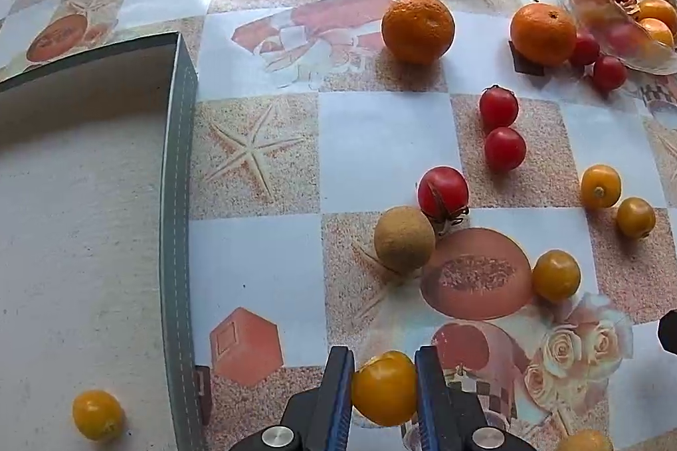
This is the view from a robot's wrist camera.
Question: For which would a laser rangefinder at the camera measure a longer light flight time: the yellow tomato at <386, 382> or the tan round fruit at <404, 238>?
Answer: the tan round fruit

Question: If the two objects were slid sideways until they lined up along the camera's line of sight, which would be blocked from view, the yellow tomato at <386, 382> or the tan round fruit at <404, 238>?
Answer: the tan round fruit

